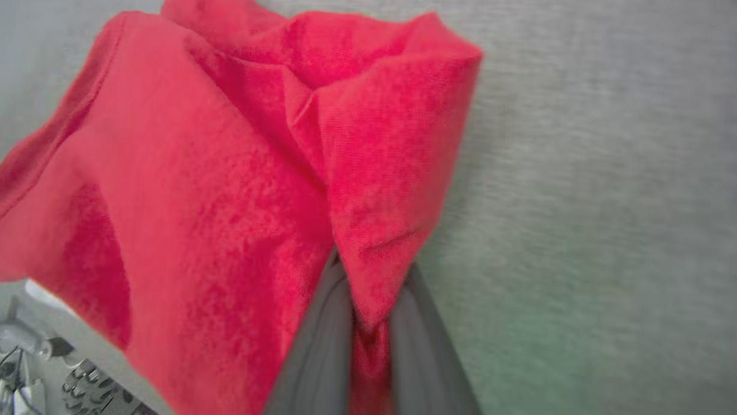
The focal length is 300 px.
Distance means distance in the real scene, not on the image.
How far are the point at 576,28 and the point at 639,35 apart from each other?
0.021 m

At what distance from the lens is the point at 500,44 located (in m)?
0.112

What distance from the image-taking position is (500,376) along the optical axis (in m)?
0.104

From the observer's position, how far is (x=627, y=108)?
0.097 meters

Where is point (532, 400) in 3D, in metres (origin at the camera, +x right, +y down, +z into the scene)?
(0.057, 0.067, 0.100)

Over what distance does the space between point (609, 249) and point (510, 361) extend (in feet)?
0.166

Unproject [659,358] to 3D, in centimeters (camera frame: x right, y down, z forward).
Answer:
(9.3, 4.8, 8.9)

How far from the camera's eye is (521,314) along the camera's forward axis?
0.103 meters

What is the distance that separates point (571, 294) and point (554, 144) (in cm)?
5.2

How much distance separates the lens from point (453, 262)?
0.111 m

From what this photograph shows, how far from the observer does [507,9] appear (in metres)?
0.113

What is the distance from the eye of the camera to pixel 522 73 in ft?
0.356

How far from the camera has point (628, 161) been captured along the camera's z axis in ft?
0.314

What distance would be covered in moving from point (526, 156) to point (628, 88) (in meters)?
0.040

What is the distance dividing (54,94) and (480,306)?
32.6 cm

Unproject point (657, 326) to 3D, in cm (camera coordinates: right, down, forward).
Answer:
(9.2, 3.8, 9.0)

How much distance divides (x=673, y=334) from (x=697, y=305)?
0.012 m

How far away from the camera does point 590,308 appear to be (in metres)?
0.096
